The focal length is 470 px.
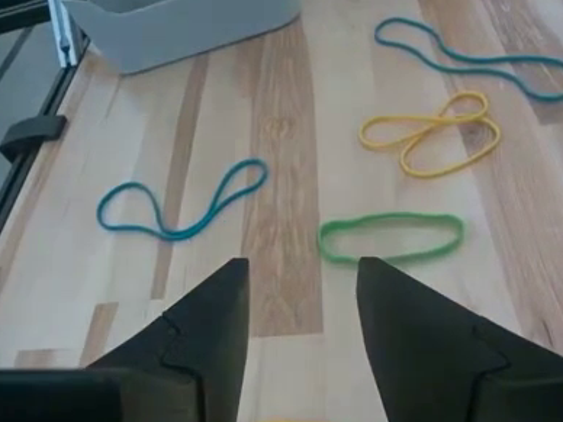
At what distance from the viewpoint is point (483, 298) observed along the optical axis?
0.22 m

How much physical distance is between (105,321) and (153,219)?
7.0 centimetres

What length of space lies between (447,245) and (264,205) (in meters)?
0.11

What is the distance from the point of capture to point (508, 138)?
0.28 m

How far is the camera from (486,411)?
59mm

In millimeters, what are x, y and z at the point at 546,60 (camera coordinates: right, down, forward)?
(170, -97, 304)

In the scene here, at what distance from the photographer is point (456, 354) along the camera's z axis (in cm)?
6.6

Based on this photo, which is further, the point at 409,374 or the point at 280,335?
the point at 280,335

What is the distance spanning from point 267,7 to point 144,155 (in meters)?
0.15

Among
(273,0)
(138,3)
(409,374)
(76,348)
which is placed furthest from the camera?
(138,3)

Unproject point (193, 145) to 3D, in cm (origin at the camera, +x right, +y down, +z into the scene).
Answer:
(-6.4, -4.7, 33.7)

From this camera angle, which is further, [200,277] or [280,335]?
[200,277]

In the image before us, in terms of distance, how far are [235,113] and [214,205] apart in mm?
85

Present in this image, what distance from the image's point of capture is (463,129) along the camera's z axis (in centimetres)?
28.6

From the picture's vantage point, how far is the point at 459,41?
0.34 metres

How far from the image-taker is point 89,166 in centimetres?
35.2

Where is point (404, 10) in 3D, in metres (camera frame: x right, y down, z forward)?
(0.098, -0.160, 0.374)

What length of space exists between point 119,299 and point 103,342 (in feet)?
0.09

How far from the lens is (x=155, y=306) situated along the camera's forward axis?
0.26 metres

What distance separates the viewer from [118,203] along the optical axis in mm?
320

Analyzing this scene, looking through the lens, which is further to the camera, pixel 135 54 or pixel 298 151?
pixel 135 54

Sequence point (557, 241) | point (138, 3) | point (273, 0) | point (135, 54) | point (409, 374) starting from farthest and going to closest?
point (138, 3), point (135, 54), point (273, 0), point (557, 241), point (409, 374)

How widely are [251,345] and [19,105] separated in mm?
2283
